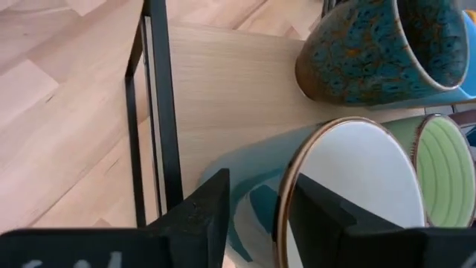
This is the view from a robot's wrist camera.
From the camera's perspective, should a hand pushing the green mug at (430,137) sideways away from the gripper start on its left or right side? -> left
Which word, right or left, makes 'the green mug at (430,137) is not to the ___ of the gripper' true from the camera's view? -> left
